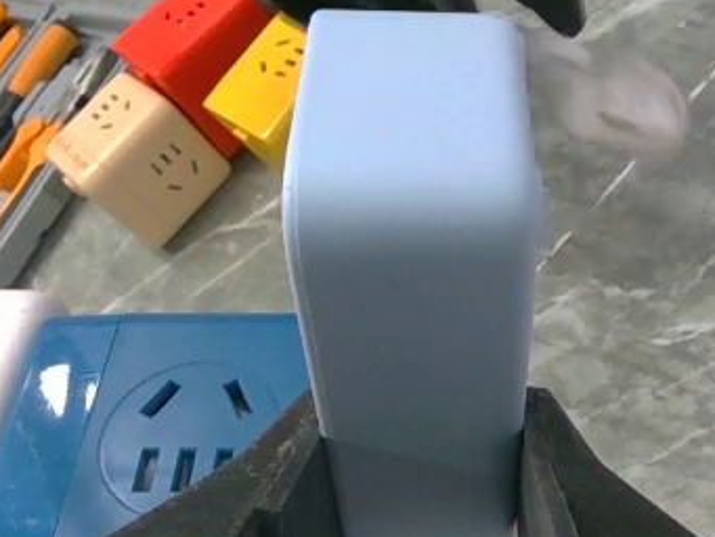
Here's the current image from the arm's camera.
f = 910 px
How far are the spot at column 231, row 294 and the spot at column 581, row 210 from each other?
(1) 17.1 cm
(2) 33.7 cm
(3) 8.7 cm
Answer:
(1) 17.1 cm
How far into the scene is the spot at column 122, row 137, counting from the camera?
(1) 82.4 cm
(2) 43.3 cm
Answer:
(2) 43.3 cm
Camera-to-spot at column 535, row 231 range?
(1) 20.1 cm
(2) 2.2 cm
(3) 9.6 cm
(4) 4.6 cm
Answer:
(3) 9.6 cm
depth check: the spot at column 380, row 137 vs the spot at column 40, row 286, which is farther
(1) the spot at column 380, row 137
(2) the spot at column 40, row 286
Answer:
(2) the spot at column 40, row 286
